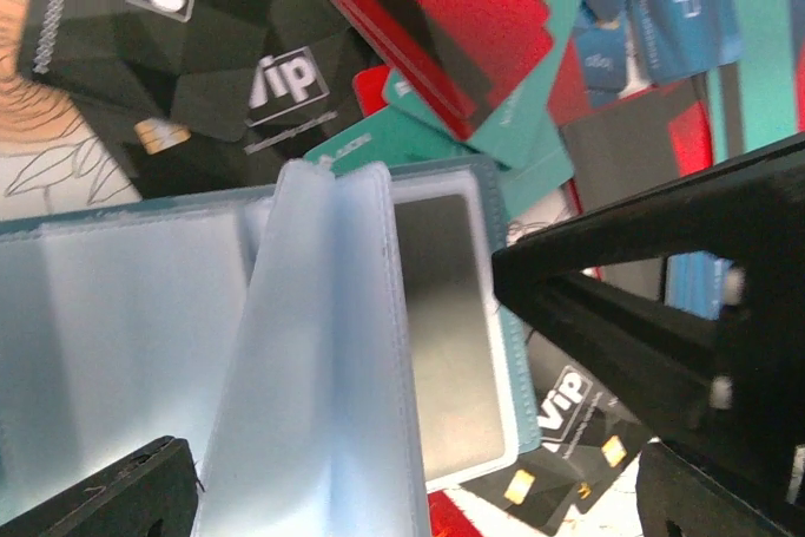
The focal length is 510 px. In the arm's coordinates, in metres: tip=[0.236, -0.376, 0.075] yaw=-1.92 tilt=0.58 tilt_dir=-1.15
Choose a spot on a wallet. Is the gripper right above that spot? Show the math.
Wallet: pixel (192, 318)
Going straight down, the gripper lands at: (403, 453)
Error right in the picture ≈ -0.037 m
Error up in the picture ≈ 0.025 m
Picture right, in the arm's axes = (cos(yaw), sin(yaw)) = (cos(-1.92), sin(-1.92)) = (-0.342, -0.940)
Picture up, in the arm's axes = (-sin(yaw), cos(yaw)) = (0.940, -0.342)
Move = error right × picture right + error up × picture up = -0.037 × (-0.342, -0.940) + 0.025 × (0.940, -0.342) = (0.036, 0.026) m
Target = tip + move = (0.236, -0.376) + (0.036, 0.026) = (0.272, -0.350) m
Distance to move = √(0.036² + 0.026²) = 0.044 m
Lined up (within 0.02 m)? 0.044 ≥ 0.02, so no
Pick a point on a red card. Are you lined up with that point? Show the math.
Red card: pixel (370, 79)
Going straight down, the gripper lands at: (403, 453)
Error right in the picture ≈ 0.016 m, after correcting for the viewing angle (in raw pixels, the point is left of the landing spot)
Error up in the picture ≈ 0.094 m
Picture right, in the arm's axes = (cos(yaw), sin(yaw)) = (cos(-1.92), sin(-1.92)) = (-0.342, -0.940)
Picture up, in the arm's axes = (-sin(yaw), cos(yaw)) = (0.940, -0.342)
Move = error right × picture right + error up × picture up = 0.016 × (-0.342, -0.940) + 0.094 × (0.940, -0.342) = (0.083, -0.047) m
Target = tip + move = (0.236, -0.376) + (0.083, -0.047) = (0.319, -0.423) m
Distance to move = √(0.083² + (-0.047)²) = 0.095 m
Lined up (within 0.02 m)? 0.095 ≥ 0.02, so no
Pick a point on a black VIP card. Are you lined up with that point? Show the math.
Black VIP card: pixel (561, 477)
Going straight down, the gripper lands at: (403, 453)
Error right in the picture ≈ 0.090 m
Error up in the picture ≈ -0.045 m
Picture right, in the arm's axes = (cos(yaw), sin(yaw)) = (cos(-1.92), sin(-1.92)) = (-0.342, -0.940)
Picture up, in the arm's axes = (-sin(yaw), cos(yaw)) = (0.940, -0.342)
Move = error right × picture right + error up × picture up = 0.090 × (-0.342, -0.940) + (-0.045) × (0.940, -0.342) = (-0.073, -0.069) m
Target = tip + move = (0.236, -0.376) + (-0.073, -0.069) = (0.163, -0.445) m
Distance to move = √((-0.073)² + (-0.069)²) = 0.100 m
Lined up (within 0.02 m)? 0.100 ≥ 0.02, so no
